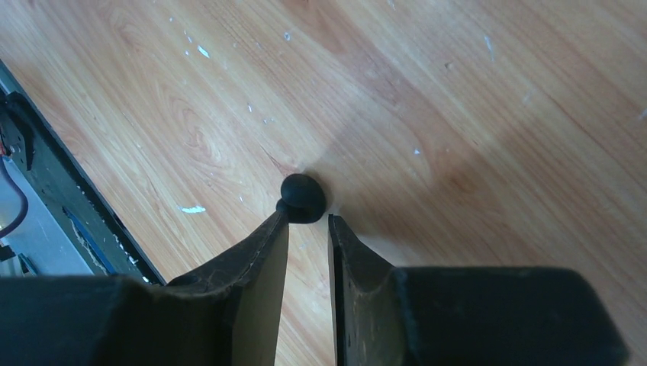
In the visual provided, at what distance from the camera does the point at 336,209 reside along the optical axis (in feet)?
0.489

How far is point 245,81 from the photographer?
15.3 centimetres

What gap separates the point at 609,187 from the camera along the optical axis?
91mm

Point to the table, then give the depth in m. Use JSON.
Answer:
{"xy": [473, 91], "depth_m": 0.101}

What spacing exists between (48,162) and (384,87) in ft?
1.316

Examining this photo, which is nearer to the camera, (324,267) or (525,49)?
(525,49)

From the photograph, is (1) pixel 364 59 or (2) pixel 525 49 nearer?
(2) pixel 525 49

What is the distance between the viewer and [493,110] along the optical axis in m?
0.100

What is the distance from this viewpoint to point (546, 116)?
9.3cm

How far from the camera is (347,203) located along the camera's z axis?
5.69 inches

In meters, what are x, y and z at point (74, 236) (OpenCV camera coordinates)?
(-0.293, 0.066, 0.386)

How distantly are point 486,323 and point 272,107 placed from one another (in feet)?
0.436

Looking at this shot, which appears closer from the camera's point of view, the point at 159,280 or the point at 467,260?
the point at 467,260

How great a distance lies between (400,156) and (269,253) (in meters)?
0.059

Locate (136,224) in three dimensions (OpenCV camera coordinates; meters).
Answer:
(-0.159, 0.038, 0.282)

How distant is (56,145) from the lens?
34.3 centimetres

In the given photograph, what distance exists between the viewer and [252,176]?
17.4 cm

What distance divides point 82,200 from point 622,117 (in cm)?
41.9
